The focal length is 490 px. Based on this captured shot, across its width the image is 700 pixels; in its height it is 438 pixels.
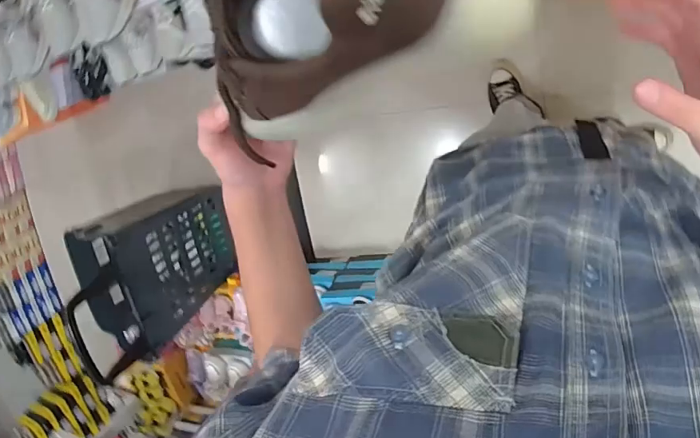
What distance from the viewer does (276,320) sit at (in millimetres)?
433

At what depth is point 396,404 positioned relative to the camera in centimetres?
23.1

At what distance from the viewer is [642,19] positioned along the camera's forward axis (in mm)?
273

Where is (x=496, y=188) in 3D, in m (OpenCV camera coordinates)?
(0.125, -0.027, 0.407)

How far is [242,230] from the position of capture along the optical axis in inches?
16.48

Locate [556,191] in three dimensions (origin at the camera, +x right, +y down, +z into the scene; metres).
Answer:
(0.149, -0.021, 0.333)

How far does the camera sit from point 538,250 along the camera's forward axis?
11.31 inches

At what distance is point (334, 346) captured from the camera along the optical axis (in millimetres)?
277

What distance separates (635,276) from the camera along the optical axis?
0.279m

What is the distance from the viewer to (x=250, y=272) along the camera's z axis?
431mm

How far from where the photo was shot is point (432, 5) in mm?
185

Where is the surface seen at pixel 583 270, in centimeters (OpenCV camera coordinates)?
(14.5, 3.3, 28.1)
